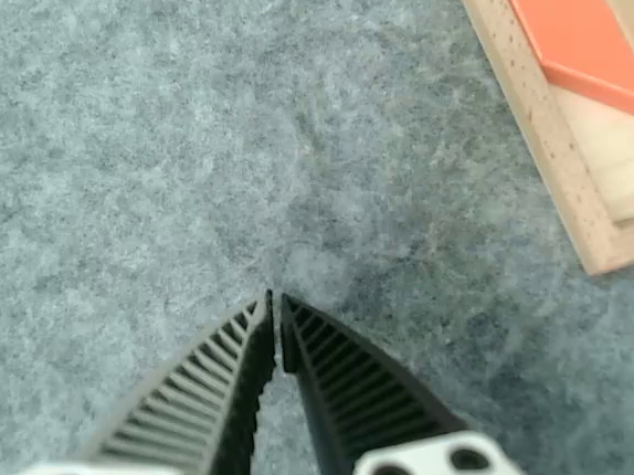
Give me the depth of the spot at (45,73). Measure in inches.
6.2
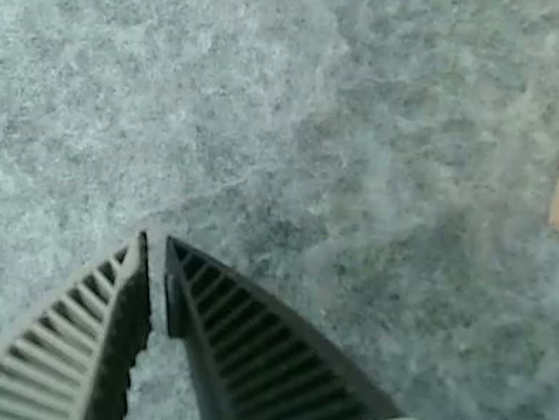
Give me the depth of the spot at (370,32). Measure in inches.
5.7
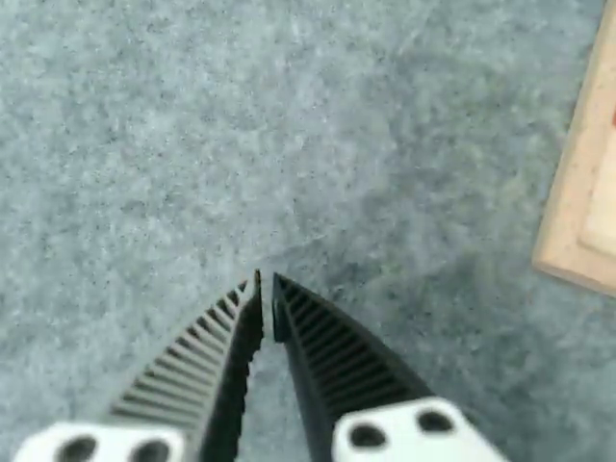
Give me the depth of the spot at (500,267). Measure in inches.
5.3
